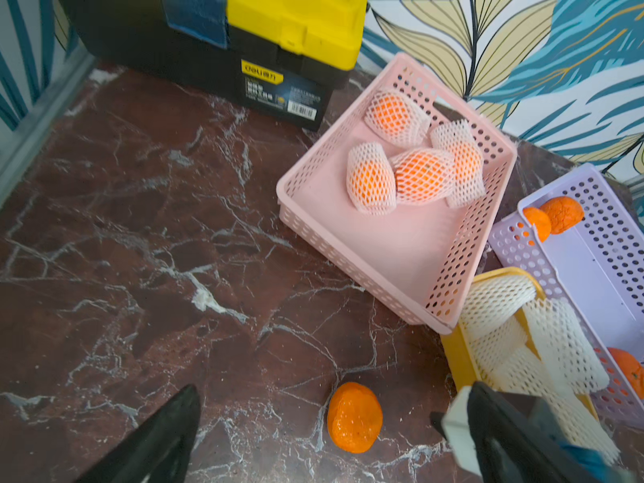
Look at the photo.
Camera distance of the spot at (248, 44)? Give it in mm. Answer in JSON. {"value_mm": 314}
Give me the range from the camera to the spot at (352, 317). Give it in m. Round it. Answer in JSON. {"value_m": 0.36}
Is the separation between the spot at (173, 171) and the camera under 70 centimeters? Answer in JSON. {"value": true}
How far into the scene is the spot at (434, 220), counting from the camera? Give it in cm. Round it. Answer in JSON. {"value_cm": 45}
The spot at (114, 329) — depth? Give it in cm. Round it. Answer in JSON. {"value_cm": 30}
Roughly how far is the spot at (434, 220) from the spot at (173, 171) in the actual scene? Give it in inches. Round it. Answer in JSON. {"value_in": 16}
